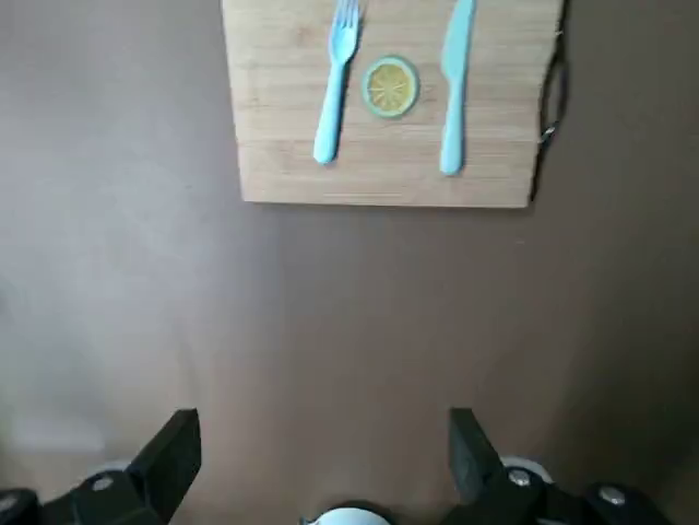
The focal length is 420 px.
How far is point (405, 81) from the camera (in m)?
0.441
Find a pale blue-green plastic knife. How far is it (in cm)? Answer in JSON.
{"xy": [454, 81], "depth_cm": 43.7}
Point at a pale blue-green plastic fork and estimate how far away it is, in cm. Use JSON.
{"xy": [333, 78], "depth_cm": 44.4}
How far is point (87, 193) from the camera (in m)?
0.546
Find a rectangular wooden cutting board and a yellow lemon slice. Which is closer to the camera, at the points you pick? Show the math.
Rectangular wooden cutting board: pixel (284, 165), depth ≈ 49.0 cm
Yellow lemon slice: pixel (390, 85), depth ≈ 44.4 cm
Depths: 44.4 < 49.0
Answer: yellow lemon slice
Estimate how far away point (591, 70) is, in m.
0.430
